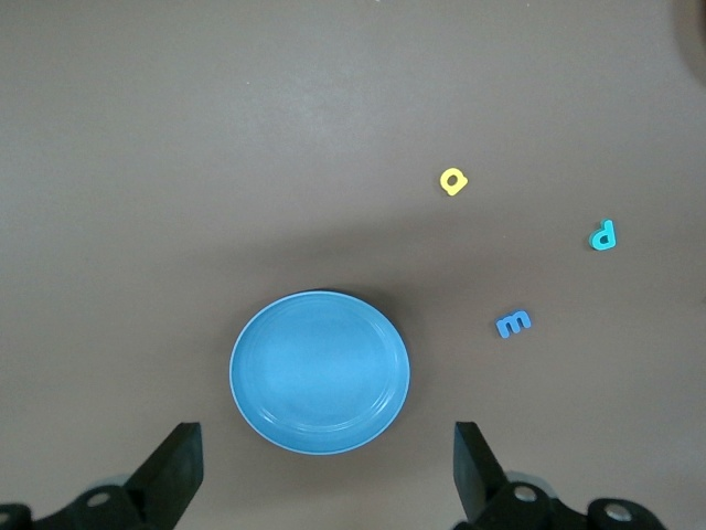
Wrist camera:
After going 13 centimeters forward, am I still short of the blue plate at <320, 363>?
yes
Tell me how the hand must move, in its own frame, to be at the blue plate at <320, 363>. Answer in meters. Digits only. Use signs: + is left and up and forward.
+0.031, -0.073, +0.318
